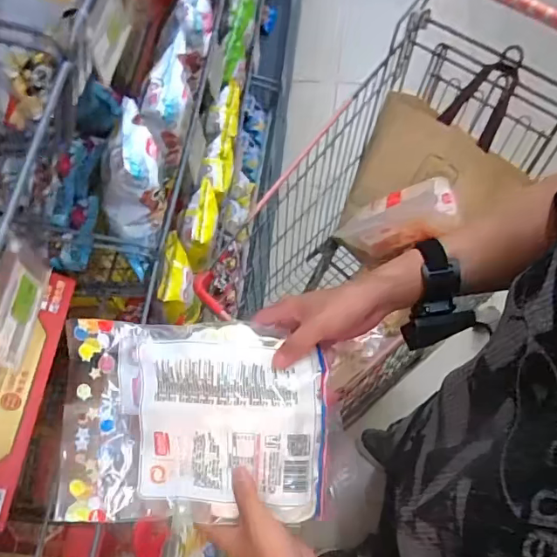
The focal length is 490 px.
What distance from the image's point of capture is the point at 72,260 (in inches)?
31.39

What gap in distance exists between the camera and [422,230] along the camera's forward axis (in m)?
1.033

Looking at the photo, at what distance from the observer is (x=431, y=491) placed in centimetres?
33.5

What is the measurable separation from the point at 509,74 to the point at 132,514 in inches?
38.73

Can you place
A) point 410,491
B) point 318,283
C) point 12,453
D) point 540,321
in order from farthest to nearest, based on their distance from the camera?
1. point 318,283
2. point 12,453
3. point 410,491
4. point 540,321

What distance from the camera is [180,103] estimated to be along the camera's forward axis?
80.7 centimetres

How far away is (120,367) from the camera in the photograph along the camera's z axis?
1.571 ft

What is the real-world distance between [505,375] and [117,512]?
360 mm

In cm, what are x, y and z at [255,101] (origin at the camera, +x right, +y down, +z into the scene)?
(-7.6, -56.9, 179.8)

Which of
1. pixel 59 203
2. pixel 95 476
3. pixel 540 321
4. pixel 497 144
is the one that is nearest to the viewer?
pixel 540 321

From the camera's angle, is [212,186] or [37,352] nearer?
[37,352]

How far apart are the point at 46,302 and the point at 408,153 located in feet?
2.599

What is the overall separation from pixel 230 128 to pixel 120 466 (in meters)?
0.980

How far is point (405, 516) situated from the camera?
36.8 centimetres

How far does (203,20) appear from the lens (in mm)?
926

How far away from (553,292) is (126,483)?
1.296ft

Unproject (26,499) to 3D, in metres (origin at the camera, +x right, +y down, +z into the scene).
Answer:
(-0.485, 0.429, 0.866)

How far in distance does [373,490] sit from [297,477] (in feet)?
3.084

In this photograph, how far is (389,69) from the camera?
1.129 m

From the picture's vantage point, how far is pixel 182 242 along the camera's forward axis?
1.041m

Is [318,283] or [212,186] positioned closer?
[212,186]

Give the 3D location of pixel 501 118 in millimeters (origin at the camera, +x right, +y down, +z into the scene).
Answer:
(429, -290, 1014)

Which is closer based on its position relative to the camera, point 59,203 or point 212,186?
point 59,203
